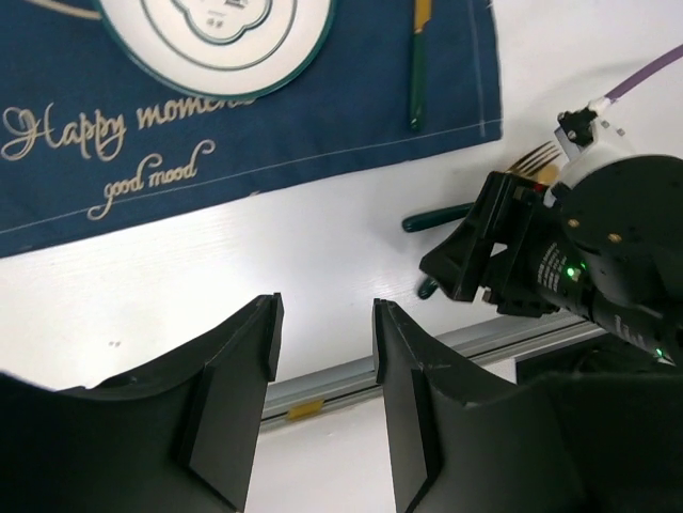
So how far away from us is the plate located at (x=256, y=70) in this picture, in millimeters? Depth: 336 millimeters.
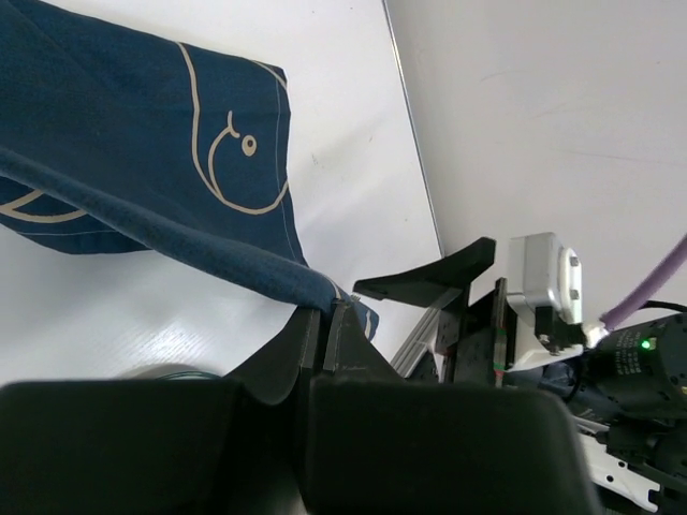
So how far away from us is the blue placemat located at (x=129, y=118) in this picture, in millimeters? Depth: 312 millimeters.
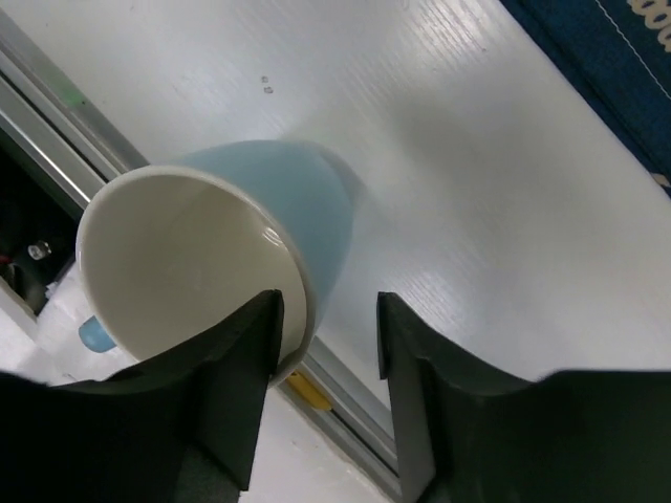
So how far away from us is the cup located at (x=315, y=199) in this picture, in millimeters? Depth: 149 millimeters.
